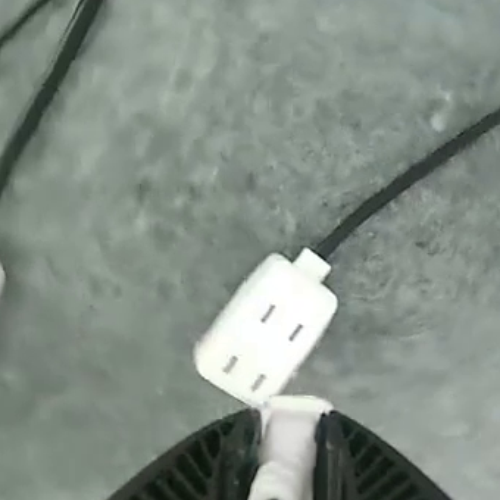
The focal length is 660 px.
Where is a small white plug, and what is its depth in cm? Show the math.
Pixel: (275, 318)
Endpoints: (223, 390), (320, 258)
Apparent size = sqrt((320 - 223)**2 + (390 - 258)**2) = 164 px
Actual size ~ 5.7 cm
Distance from the camera = focal length * actual size / apparent size = 660 * 5.7 / 164 = 22.9 cm
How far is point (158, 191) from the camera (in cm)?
22.8
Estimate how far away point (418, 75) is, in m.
0.231
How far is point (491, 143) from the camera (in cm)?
24.2
